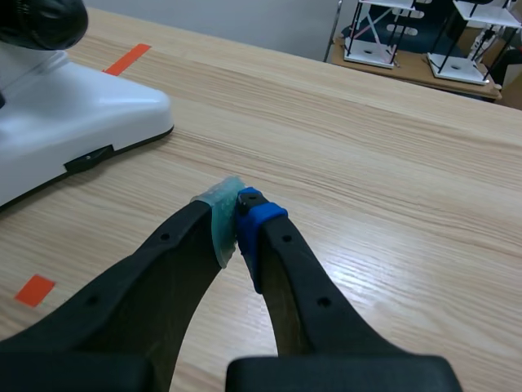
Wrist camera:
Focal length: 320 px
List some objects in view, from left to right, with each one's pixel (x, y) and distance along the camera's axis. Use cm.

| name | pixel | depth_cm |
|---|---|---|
| red tape strip | [37, 287] | 22.5 |
| white microscope | [60, 118] | 25.7 |
| red tape strip | [137, 51] | 43.1 |
| white metal rack | [377, 53] | 100.2 |
| white metal rack | [446, 66] | 97.5 |

